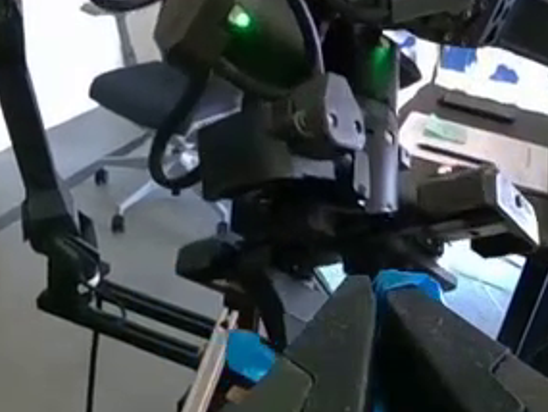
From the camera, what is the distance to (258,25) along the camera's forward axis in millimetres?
286

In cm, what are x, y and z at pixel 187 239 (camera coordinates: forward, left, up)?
(240.7, 32.4, -12.7)

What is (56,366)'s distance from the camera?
1.785m

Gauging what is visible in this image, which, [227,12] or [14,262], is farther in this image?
[14,262]

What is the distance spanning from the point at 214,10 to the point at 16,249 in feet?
7.150

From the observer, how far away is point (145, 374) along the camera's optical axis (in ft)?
5.844

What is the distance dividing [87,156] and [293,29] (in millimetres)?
2709

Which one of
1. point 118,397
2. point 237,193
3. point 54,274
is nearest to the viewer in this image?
point 237,193

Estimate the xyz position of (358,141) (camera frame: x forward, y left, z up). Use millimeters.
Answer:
(283, -39, 30)

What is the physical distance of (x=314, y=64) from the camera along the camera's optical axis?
298mm

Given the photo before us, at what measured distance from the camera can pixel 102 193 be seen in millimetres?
2634

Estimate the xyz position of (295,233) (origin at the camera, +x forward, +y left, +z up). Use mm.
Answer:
(298, -11, -13)

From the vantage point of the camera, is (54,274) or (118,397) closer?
(54,274)

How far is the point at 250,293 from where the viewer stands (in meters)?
0.306

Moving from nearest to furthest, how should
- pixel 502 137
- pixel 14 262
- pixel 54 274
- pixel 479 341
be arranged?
pixel 479 341, pixel 54 274, pixel 502 137, pixel 14 262

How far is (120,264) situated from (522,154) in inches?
60.78

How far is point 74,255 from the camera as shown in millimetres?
774

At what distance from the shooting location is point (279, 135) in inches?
10.23

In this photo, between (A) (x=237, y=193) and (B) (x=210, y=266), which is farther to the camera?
(B) (x=210, y=266)

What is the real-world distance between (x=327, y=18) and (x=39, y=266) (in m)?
2.066

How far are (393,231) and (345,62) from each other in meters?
0.092

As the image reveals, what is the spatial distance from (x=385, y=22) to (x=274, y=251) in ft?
0.404

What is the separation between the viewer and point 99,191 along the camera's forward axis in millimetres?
2646
